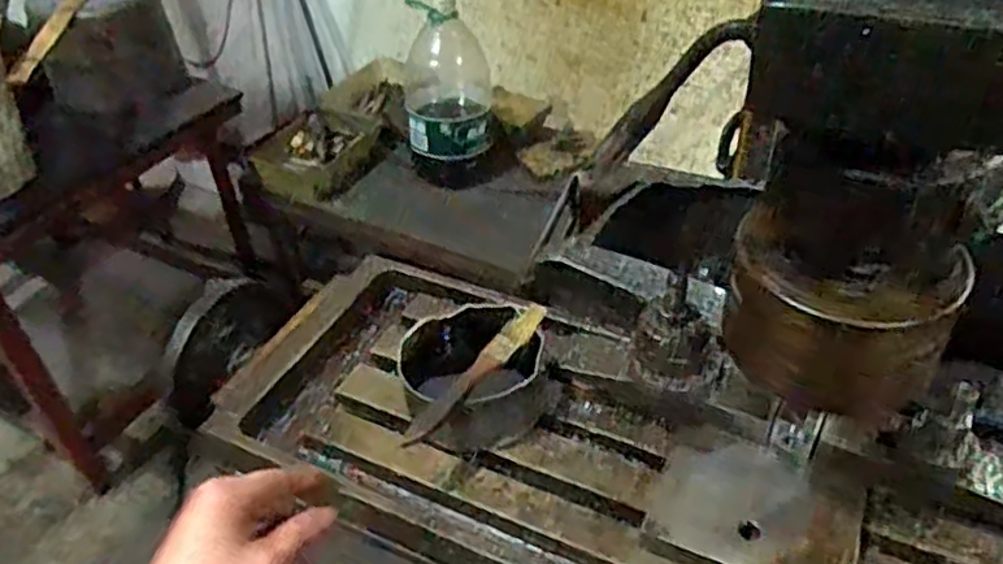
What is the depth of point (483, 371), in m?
0.563
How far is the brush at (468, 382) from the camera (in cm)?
56.0
